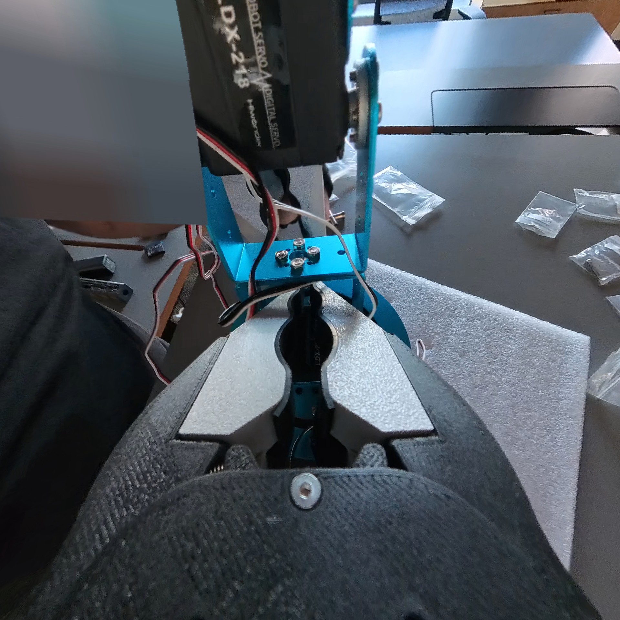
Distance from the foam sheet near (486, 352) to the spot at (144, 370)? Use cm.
Close to 33.2 cm.
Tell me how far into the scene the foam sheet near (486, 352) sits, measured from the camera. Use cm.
Close to 23.0 cm.
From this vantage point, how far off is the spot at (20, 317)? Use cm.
17.7 cm.
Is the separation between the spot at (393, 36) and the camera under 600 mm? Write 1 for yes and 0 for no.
0
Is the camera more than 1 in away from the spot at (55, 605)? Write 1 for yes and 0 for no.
1
